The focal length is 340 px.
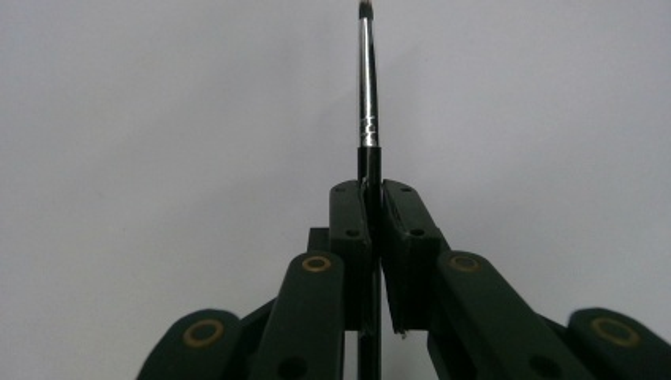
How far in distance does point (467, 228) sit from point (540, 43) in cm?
9.0

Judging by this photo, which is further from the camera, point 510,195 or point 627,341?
point 510,195

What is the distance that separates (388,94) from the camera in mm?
151

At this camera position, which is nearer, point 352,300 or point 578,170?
point 352,300

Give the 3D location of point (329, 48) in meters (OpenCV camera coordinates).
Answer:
(-0.003, -0.064, 0.155)

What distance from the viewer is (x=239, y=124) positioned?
0.494 feet

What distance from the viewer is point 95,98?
6.10 inches

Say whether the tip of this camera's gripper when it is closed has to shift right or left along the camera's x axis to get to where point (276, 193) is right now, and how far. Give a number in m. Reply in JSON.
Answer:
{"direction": "left", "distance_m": 0.035}

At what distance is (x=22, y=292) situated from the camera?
0.141 metres

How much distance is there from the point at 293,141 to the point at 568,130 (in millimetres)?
118

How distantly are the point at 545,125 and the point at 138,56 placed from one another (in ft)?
0.605

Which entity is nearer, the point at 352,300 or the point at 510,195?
the point at 352,300

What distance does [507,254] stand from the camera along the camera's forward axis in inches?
5.43

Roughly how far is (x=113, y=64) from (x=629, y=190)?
23.2cm

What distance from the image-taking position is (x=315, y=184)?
0.145 m

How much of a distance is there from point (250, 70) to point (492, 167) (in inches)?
4.48

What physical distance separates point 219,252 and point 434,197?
92mm

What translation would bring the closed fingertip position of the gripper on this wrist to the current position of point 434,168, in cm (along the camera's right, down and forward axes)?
(3.2, -1.6, 3.1)

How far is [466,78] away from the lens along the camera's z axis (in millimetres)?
151

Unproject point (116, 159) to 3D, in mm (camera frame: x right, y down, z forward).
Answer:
(-96, -13, 150)

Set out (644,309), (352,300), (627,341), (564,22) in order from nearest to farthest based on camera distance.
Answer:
(627,341)
(352,300)
(644,309)
(564,22)

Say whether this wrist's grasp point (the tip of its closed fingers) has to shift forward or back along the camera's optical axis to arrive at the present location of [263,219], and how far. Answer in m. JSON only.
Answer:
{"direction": "forward", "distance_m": 0.030}

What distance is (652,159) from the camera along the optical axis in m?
0.142

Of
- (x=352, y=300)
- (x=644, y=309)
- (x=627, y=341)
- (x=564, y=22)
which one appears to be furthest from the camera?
(x=564, y=22)

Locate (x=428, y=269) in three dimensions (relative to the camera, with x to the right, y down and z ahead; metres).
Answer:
(0.020, 0.018, 0.075)

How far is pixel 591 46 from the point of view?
0.151 metres

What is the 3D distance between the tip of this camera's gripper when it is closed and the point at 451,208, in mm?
47
